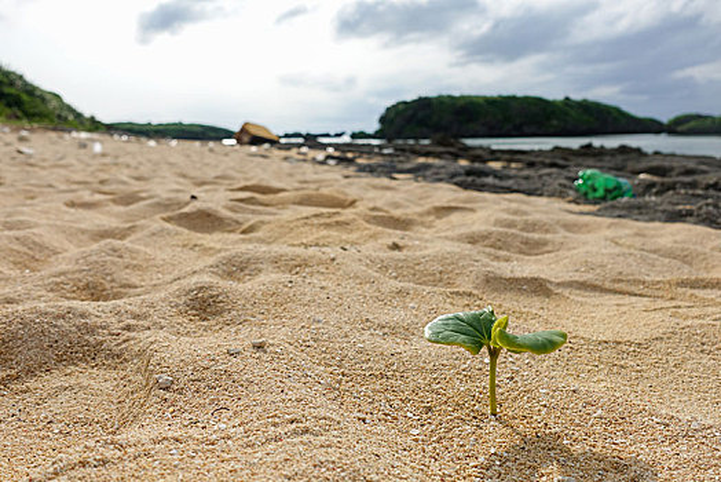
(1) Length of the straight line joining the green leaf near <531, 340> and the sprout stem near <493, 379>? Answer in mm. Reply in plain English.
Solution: Taking depth into account, the green leaf near <531, 340> and the sprout stem near <493, 379> are 41 mm apart.
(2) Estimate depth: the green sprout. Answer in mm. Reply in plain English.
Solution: Seen from the camera, the green sprout lies at a depth of 347 mm.
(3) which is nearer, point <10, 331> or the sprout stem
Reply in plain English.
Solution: Out of point <10, 331> and the sprout stem, closest to the camera is the sprout stem.
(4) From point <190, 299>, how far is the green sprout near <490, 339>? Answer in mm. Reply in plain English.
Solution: The real-world distance between point <190, 299> and the green sprout near <490, 339> is approximately 244 mm.
